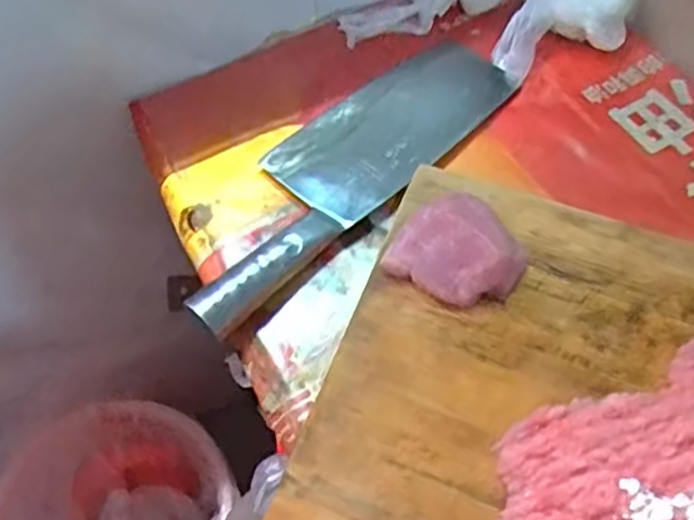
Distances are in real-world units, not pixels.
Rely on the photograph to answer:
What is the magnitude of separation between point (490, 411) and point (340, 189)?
18.2 centimetres

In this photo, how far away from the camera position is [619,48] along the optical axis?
22.14 inches

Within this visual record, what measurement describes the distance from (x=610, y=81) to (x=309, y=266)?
282mm

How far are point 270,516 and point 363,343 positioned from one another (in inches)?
4.35

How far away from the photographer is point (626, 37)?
561 mm

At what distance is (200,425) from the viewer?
0.932 meters

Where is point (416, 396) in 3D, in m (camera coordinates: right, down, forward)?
(0.040, 0.078, 0.410)

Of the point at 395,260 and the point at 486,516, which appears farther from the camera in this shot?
the point at 395,260

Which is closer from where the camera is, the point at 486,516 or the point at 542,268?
the point at 486,516

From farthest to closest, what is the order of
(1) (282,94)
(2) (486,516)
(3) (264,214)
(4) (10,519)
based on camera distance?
(4) (10,519) > (1) (282,94) > (3) (264,214) > (2) (486,516)

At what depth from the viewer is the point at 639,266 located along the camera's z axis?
0.446 m

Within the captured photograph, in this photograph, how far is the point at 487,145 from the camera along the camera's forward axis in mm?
525

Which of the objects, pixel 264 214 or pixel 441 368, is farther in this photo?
pixel 264 214

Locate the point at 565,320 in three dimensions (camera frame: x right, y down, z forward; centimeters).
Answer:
(13.2, 3.7, 43.0)

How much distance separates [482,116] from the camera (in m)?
0.538

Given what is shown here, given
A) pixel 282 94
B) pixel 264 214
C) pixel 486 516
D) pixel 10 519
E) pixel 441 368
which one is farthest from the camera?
pixel 10 519

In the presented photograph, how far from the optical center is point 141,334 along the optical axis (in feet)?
2.738

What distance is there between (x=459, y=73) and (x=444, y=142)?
74mm

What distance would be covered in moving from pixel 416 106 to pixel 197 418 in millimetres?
567

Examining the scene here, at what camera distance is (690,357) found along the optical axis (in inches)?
16.03

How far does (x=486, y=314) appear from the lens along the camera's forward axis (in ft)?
1.418

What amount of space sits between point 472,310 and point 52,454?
2.013 feet

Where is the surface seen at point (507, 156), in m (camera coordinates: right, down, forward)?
(0.118, -0.076, 0.522)
